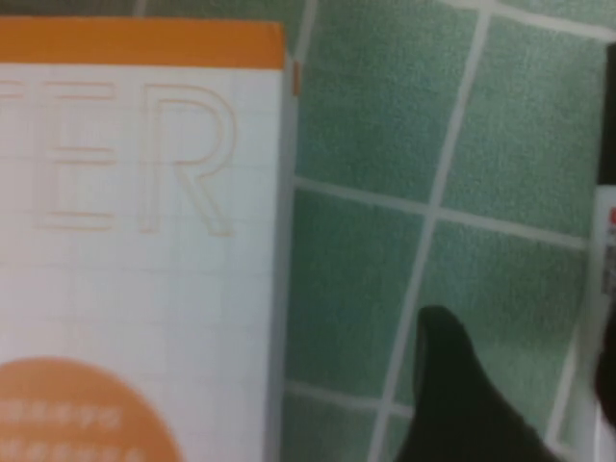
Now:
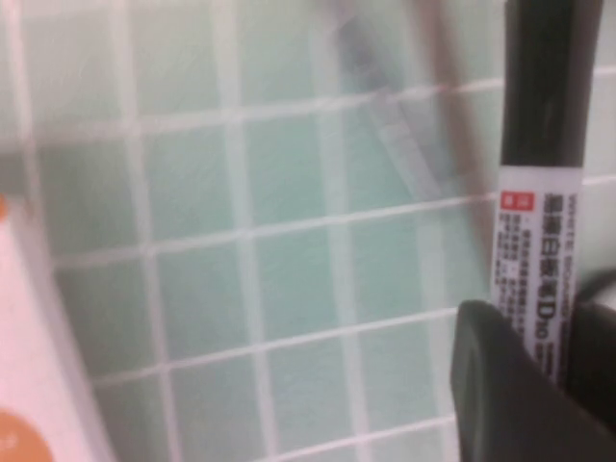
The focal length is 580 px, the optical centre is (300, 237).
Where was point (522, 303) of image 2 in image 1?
moved
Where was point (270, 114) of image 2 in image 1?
out of view
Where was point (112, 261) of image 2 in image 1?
[368, 213]
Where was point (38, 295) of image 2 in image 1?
[274, 231]
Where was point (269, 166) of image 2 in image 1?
out of view
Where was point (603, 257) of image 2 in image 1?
out of view
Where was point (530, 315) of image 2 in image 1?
moved
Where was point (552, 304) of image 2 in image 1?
moved
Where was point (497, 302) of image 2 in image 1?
moved
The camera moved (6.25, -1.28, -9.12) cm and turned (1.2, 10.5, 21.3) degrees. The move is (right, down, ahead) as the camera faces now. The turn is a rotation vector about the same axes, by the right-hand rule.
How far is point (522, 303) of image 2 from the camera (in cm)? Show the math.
In image 1: it moved, so can't triangulate
Depth by eye ≈ 10.2 cm
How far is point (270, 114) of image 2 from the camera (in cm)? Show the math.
In image 1: out of view, so can't triangulate
Depth by eye ≈ 23.4 cm
